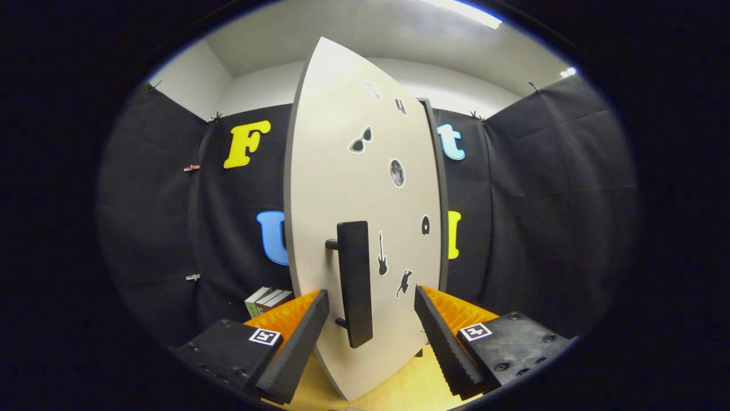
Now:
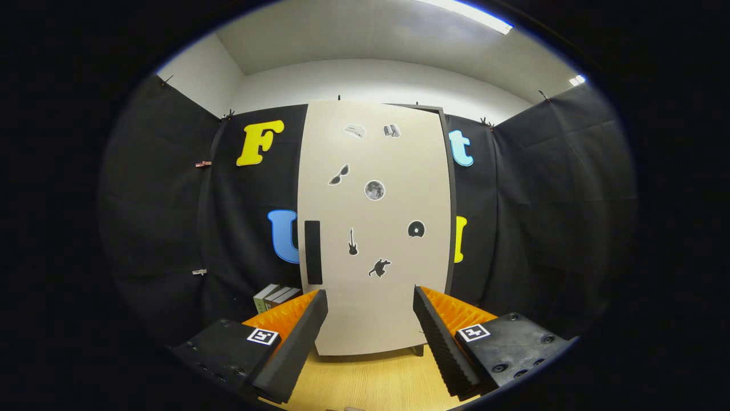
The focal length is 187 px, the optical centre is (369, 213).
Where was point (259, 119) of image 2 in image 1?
[245, 120]
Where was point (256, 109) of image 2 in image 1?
[243, 111]
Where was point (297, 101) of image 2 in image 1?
[284, 101]
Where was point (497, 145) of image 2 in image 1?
[488, 138]
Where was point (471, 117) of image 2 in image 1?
[461, 111]
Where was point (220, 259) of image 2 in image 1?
[213, 263]
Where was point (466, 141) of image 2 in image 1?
[457, 135]
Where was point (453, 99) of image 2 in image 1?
[442, 94]
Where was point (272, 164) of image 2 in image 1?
[259, 165]
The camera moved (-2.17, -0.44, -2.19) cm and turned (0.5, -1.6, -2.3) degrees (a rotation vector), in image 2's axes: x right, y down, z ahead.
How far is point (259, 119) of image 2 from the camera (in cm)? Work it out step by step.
In image 1: (245, 120)
Lens distortion: too large to triangulate
Depth by eye ≈ 80.9 cm
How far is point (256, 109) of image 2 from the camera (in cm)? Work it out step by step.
In image 1: (243, 111)
Lens distortion: too large to triangulate
Depth by eye ≈ 82.6 cm
